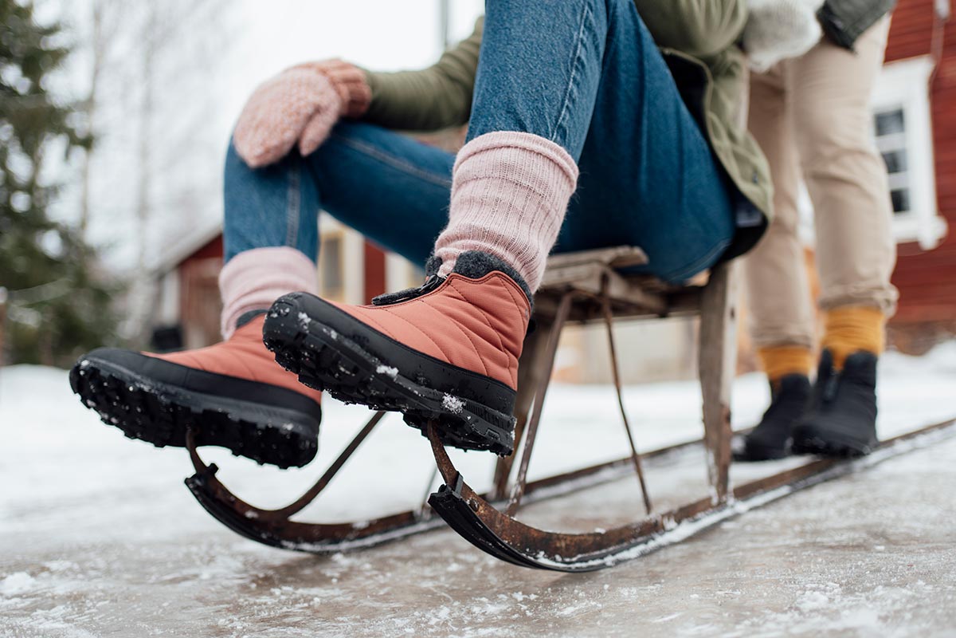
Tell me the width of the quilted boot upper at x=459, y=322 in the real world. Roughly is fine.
8 cm
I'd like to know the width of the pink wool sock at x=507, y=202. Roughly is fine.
12 cm
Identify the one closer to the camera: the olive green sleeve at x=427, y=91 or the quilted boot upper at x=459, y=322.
The quilted boot upper
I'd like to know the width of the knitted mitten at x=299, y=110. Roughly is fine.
10 cm
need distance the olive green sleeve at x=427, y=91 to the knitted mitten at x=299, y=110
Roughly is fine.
26 cm
